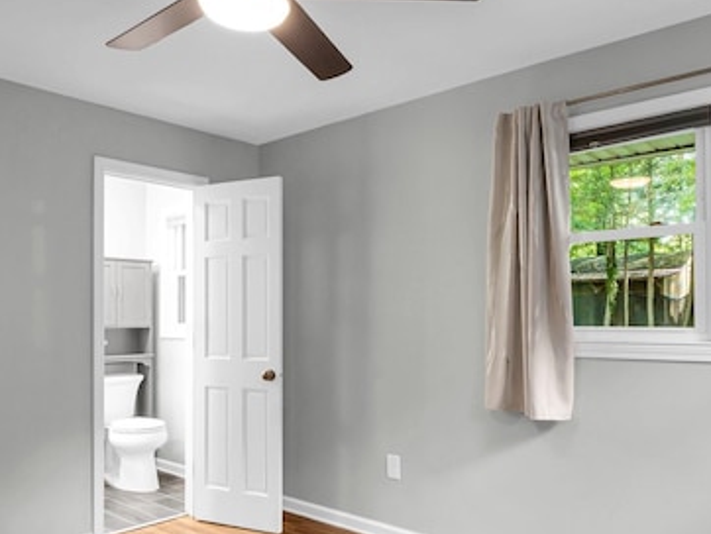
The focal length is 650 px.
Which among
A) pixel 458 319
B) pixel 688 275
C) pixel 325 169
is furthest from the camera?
pixel 325 169

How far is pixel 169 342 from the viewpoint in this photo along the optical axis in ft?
17.0

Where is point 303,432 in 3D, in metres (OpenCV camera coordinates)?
(-0.34, 1.09, 4.15)

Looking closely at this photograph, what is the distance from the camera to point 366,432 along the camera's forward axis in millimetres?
3797

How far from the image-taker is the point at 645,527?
8.94ft

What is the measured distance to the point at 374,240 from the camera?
3846 mm

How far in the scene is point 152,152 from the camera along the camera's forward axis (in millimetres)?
4020

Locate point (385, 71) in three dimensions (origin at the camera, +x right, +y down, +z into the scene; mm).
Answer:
(151, -972, 3335)

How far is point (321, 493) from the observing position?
13.2 ft

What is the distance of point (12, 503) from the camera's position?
3.21 metres

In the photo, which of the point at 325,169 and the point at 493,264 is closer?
the point at 493,264

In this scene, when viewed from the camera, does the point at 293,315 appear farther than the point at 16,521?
Yes

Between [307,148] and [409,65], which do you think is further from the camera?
[307,148]

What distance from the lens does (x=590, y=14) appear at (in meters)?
2.76

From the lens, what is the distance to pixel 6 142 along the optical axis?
3358 mm

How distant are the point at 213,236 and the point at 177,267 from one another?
121cm

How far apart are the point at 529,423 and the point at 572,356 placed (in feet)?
1.37

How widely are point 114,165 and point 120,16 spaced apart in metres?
1.24

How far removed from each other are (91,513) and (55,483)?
0.89ft

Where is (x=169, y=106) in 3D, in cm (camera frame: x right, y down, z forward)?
(-108, -92, 383)

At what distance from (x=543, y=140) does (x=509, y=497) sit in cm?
173

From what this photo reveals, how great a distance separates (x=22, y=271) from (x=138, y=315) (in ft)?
5.93

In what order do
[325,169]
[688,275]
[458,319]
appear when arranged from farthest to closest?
[325,169] > [458,319] > [688,275]
